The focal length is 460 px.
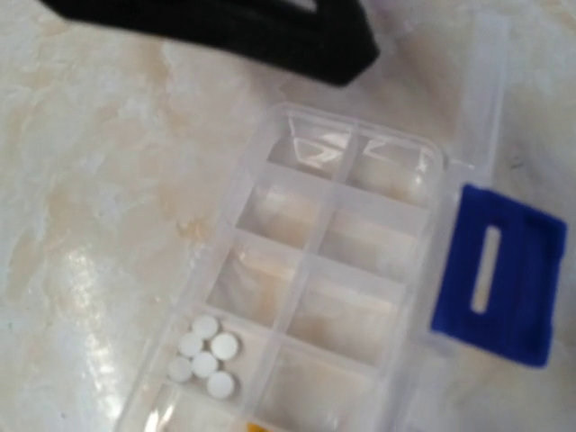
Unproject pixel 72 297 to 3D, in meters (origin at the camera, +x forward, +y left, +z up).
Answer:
(0.157, 0.077, -0.030)

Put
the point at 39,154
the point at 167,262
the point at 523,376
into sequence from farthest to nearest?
the point at 39,154 → the point at 167,262 → the point at 523,376

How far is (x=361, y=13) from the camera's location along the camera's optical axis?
11.1 cm

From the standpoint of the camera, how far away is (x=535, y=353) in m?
0.061

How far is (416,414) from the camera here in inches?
5.16

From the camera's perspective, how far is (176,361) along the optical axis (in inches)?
5.70

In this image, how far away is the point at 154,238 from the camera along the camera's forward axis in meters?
0.164

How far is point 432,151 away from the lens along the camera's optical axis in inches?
6.60

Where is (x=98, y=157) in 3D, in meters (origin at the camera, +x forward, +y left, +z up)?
(0.182, 0.077, 0.025)

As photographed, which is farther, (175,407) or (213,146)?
(213,146)

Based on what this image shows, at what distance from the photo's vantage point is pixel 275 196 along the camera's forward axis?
16.6cm

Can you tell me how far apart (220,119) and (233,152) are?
0.058 feet

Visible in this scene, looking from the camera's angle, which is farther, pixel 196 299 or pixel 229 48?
pixel 196 299

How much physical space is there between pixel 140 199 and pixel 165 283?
3.6 cm

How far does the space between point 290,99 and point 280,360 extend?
0.102 metres

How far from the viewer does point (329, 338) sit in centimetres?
14.3

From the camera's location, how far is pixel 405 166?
16.6 cm

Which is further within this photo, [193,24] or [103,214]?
[103,214]

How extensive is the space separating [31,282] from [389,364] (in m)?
0.134

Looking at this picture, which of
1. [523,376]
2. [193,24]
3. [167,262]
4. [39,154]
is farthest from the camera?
[39,154]

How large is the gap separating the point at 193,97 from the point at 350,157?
72mm

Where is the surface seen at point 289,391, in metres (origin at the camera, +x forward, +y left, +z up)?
(0.138, -0.002, -0.054)
